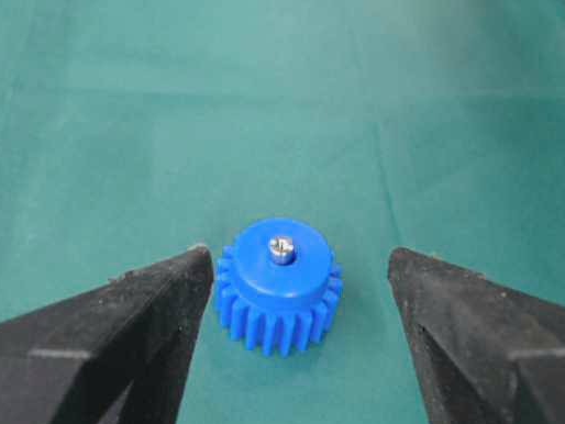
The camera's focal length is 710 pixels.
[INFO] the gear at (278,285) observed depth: 33.8cm
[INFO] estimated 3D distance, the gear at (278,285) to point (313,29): 28.9cm
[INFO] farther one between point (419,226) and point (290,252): point (419,226)
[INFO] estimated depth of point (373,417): 34.7cm
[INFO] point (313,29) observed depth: 56.5cm
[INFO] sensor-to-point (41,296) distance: 37.8cm
